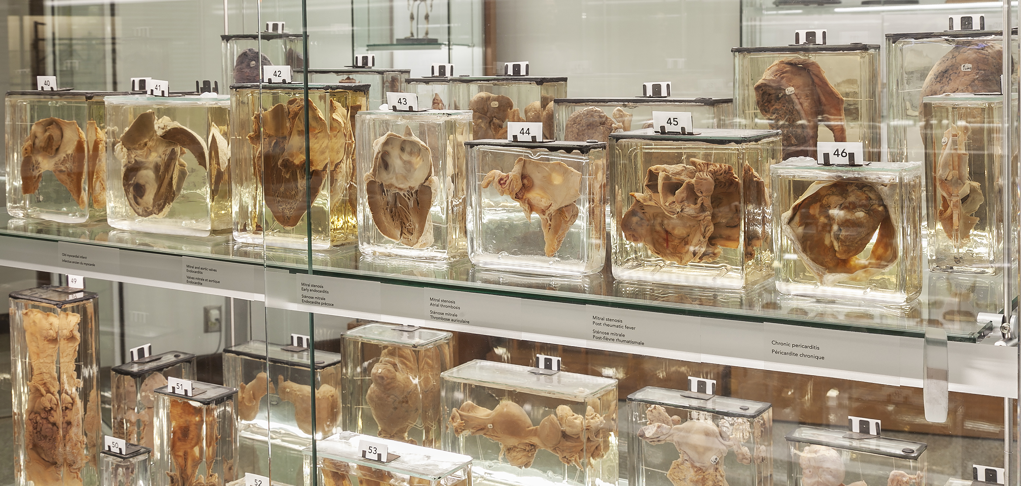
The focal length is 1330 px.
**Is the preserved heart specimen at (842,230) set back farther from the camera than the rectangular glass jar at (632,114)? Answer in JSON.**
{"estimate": false}

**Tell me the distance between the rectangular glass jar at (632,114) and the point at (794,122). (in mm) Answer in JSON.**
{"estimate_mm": 185}

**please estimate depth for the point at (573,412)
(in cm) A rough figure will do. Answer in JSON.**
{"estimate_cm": 144}

